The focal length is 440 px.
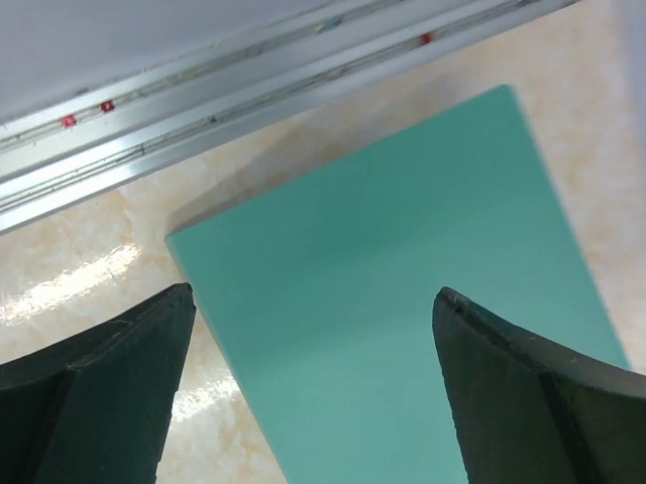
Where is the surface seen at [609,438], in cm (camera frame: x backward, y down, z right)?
(-6.2, 2.7, 4.0)

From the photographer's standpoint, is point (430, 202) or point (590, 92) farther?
point (590, 92)

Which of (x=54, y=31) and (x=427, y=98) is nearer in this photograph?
(x=54, y=31)

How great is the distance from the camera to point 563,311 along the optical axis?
29.7cm

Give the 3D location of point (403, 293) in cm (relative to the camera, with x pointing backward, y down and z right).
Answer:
(-29.2, 3.5, 5.3)

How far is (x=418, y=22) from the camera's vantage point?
0.357 metres

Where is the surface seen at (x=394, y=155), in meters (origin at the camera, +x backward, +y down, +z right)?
(-0.285, -0.056, 0.046)

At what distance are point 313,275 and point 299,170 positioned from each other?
85 millimetres

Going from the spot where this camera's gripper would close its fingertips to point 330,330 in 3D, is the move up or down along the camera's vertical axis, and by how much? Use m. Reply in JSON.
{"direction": "down", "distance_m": 0.040}

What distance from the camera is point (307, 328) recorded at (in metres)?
0.294

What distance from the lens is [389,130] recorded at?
343 mm

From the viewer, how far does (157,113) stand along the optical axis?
0.999 ft

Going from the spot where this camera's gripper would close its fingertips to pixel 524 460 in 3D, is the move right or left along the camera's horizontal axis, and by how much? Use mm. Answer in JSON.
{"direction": "right", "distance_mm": 44}

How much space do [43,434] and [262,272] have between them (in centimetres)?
22.5

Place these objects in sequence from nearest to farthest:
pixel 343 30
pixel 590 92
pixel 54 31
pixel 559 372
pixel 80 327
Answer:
pixel 559 372 → pixel 54 31 → pixel 80 327 → pixel 343 30 → pixel 590 92

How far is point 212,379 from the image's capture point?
0.338 m

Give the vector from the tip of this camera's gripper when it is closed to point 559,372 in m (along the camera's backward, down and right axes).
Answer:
(0.070, 0.004, 0.047)

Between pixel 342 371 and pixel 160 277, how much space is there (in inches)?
5.74

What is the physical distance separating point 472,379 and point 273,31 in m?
0.302

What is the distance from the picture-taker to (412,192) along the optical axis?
28.7 cm

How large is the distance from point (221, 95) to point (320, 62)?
8.1 cm

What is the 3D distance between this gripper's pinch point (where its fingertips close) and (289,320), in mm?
149

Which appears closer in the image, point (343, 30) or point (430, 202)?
point (430, 202)

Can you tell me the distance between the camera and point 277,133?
319mm

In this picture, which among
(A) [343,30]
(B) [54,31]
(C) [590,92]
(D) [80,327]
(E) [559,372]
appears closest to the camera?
(E) [559,372]

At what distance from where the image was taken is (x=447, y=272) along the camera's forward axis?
0.955 ft

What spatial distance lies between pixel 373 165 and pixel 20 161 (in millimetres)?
235
